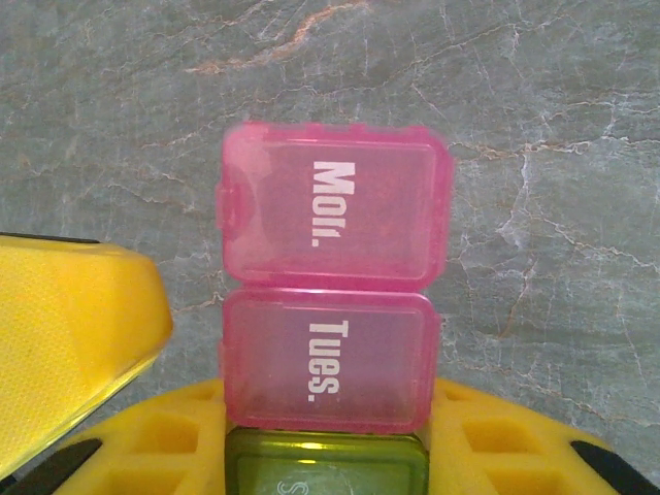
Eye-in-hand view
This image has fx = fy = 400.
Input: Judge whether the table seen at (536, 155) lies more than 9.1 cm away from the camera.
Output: Yep
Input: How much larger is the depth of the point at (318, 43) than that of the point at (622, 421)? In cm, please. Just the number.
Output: 7.5
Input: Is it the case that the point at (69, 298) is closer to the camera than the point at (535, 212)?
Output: Yep
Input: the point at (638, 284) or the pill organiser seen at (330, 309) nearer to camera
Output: pill organiser seen at (330, 309)
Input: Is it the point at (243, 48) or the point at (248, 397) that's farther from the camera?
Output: point at (243, 48)
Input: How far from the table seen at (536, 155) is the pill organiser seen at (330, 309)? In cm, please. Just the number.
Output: 16.6
